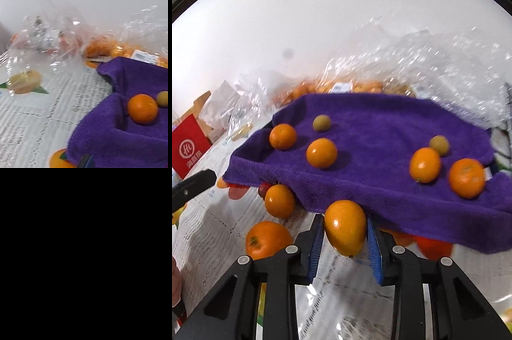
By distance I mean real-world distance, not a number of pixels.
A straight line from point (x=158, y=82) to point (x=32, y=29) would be 266 millimetres long.
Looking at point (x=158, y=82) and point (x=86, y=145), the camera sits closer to point (x=86, y=145).
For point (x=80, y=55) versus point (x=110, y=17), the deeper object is point (x=110, y=17).
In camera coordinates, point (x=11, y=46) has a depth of 286 millimetres.
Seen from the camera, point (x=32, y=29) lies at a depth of 320 millimetres.
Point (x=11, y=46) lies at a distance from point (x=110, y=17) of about 286 millimetres.
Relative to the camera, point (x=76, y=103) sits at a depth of 250 millimetres.
